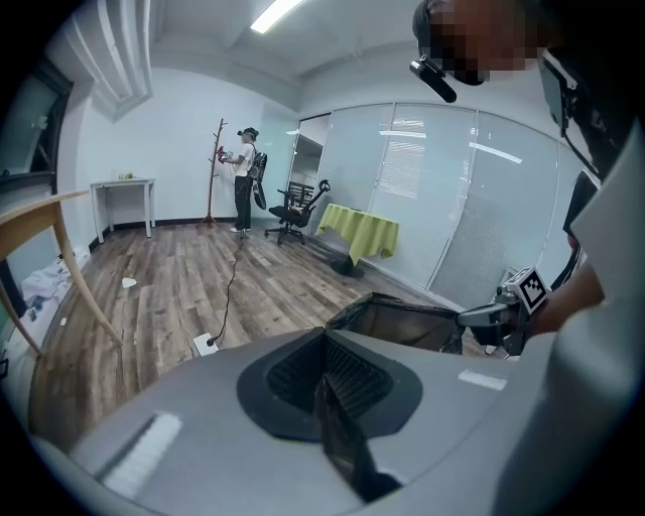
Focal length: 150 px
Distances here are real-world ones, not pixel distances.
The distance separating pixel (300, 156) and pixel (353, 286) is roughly 9.8 ft.
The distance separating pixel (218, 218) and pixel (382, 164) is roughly 9.5 ft.
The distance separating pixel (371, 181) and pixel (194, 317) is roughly 8.0 ft.
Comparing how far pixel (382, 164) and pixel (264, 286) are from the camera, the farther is pixel (382, 164).
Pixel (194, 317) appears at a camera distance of 2.4 ft.
